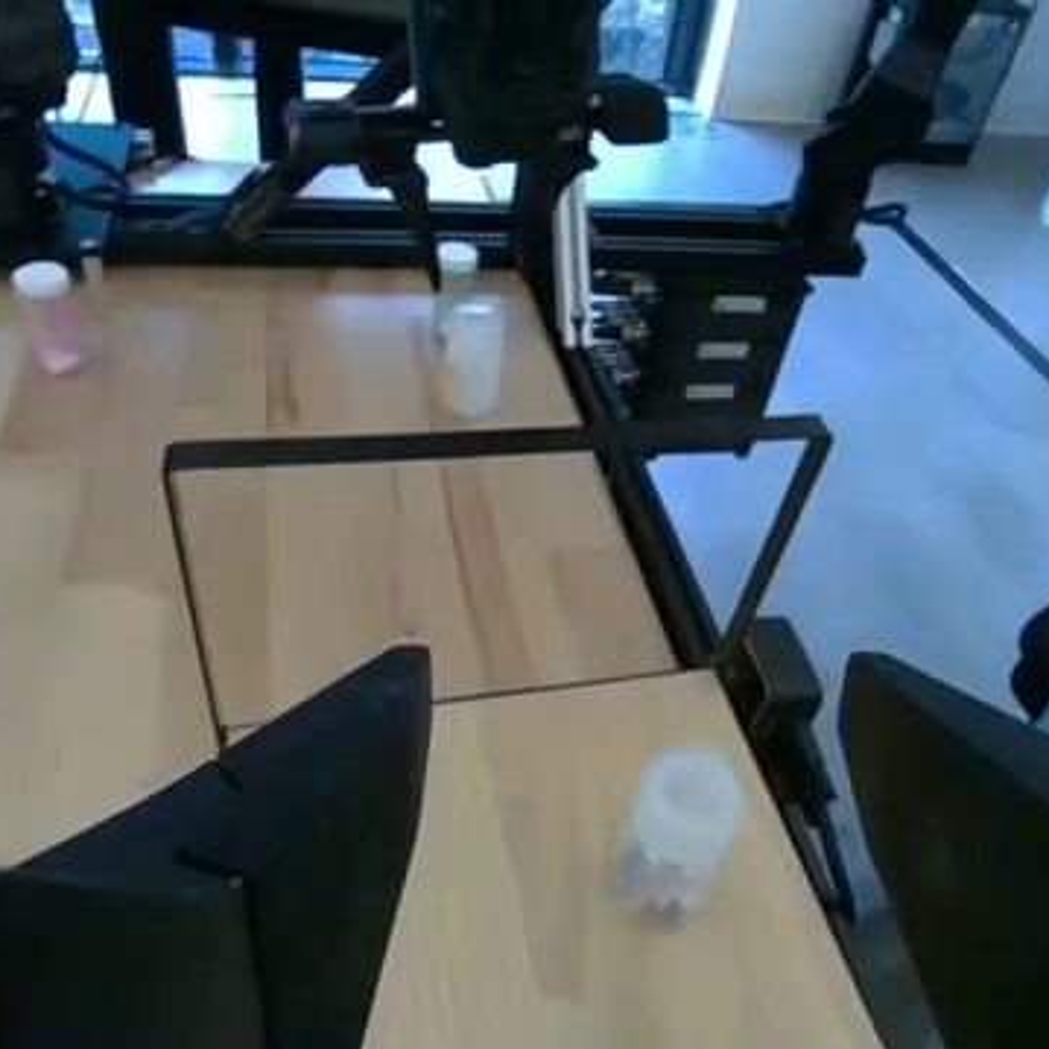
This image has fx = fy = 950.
the whitish bottle span across ... 3.2 cm
the whitish bottle depth (from camera) ... 28.3 cm
